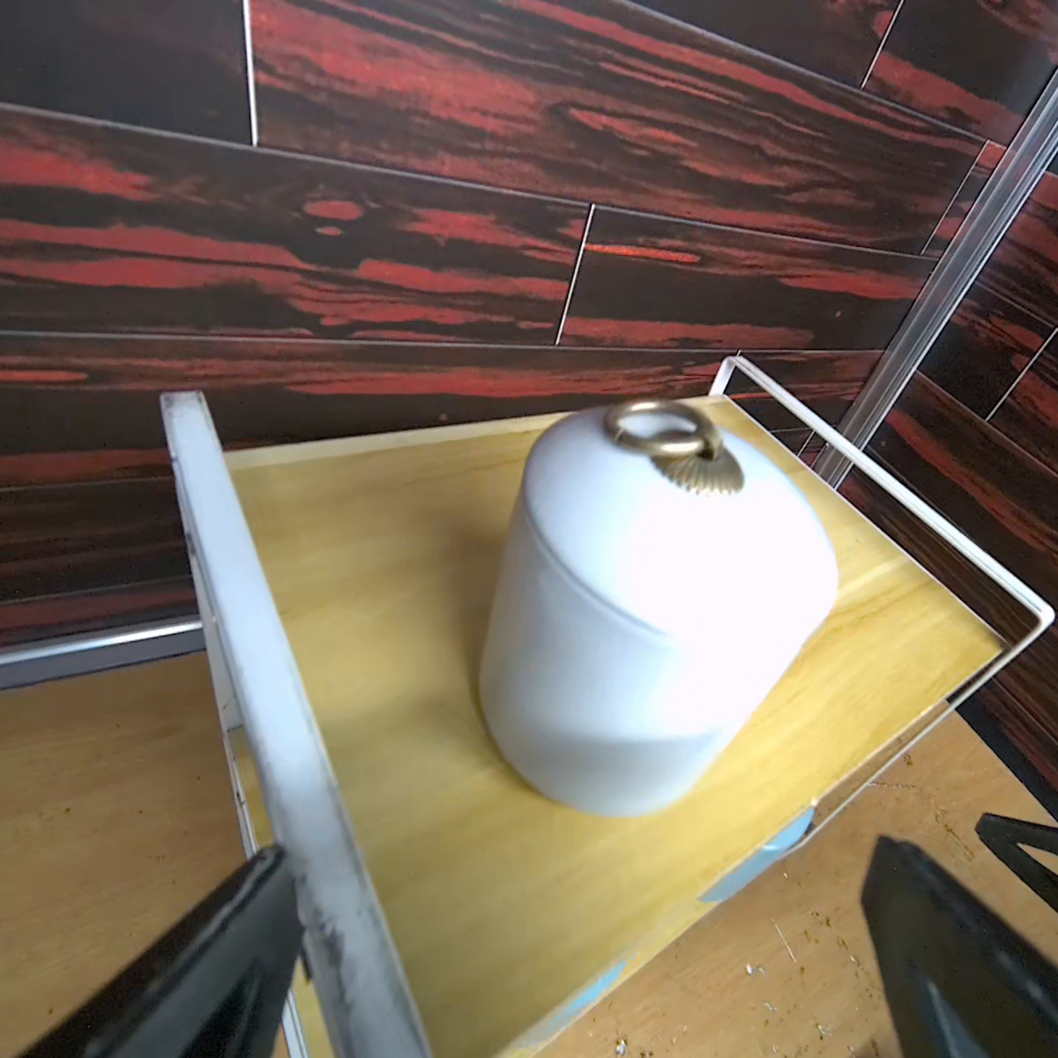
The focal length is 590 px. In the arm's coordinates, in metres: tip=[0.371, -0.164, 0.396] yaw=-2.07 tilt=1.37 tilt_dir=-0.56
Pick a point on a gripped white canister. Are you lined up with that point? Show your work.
Gripped white canister: pixel (668, 563)
Where the gripper would land if lowered straight down: (507, 989)
Gap right in the picture ~ 0.011 m
Gap up in the picture ~ 0.041 m
Picture right, in the arm's axes = (cos(yaw), sin(yaw)) = (cos(-2.07), sin(-2.07)) = (-0.479, -0.878)
Picture up, in the arm's axes = (-sin(yaw), cos(yaw)) = (0.878, -0.479)
Move = gap right * picture right + gap up * picture up = 0.011 * (-0.479, -0.878) + 0.041 * (0.878, -0.479) = (0.031, -0.029) m
Target = tip + move = (0.371, -0.164) + (0.031, -0.029) = (0.402, -0.193) m
Distance to move = sqrt(0.031**2 + (-0.029)**2) = 0.042 m
Lined up (within 0.02 m)? 0.042 >= 0.02, so no
